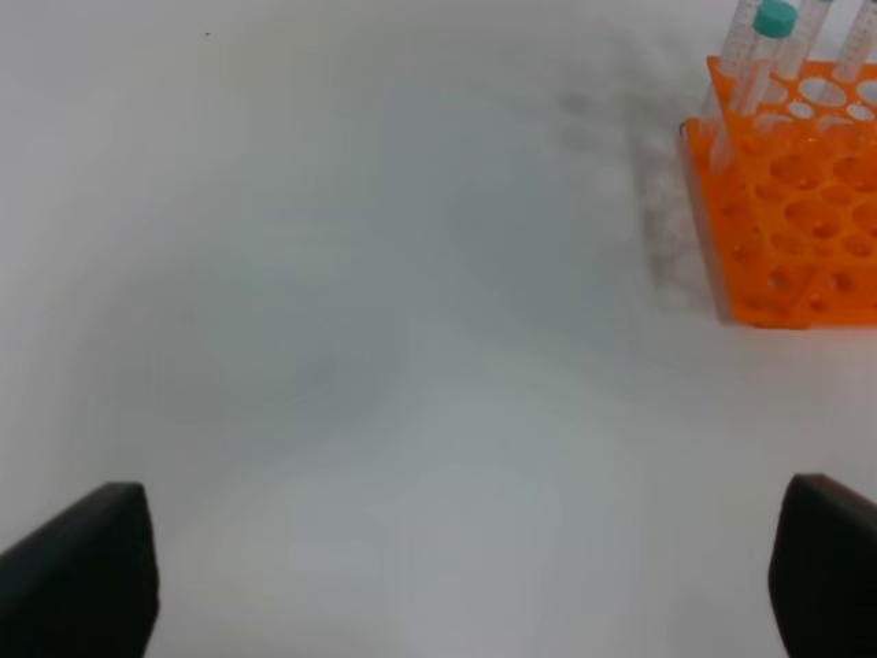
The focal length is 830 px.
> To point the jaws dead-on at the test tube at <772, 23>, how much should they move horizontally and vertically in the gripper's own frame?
right: 0.178 m; up: 0.051 m
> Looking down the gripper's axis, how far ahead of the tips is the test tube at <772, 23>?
0.387 m
